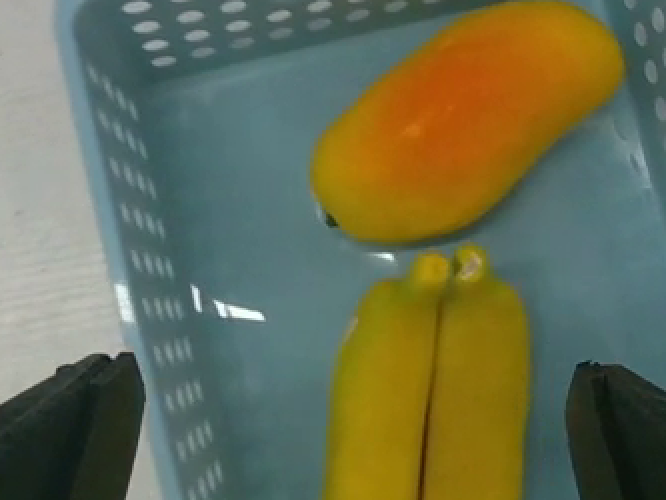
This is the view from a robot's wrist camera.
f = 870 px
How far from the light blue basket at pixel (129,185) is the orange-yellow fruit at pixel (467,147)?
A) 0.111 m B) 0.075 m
A

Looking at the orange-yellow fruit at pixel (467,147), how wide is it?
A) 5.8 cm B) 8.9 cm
A

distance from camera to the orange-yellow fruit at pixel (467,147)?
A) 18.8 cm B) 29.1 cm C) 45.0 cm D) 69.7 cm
B

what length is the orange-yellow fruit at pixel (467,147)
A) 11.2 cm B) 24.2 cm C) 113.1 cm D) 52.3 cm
A

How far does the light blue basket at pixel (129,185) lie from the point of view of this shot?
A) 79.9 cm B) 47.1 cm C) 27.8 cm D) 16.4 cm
C

